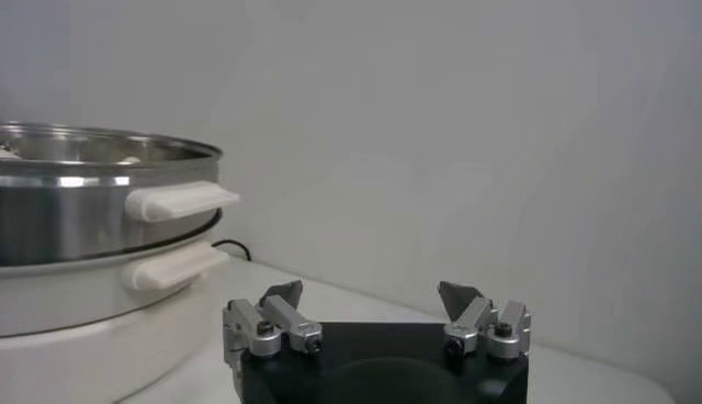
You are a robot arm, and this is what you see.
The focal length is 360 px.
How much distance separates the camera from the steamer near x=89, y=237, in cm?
The steamer near x=89, y=237 has a depth from the camera of 26.5 centimetres.

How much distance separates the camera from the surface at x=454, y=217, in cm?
The surface at x=454, y=217 has a depth from the camera of 52.0 centimetres.

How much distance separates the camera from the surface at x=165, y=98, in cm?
The surface at x=165, y=98 has a depth from the camera of 68.5 centimetres.

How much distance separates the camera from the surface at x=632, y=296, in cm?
The surface at x=632, y=296 has a depth from the camera of 45.5 centimetres.

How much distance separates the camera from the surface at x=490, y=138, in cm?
The surface at x=490, y=138 has a depth from the camera of 48.5 centimetres.

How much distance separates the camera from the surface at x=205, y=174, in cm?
The surface at x=205, y=174 has a depth from the camera of 35.1 centimetres.

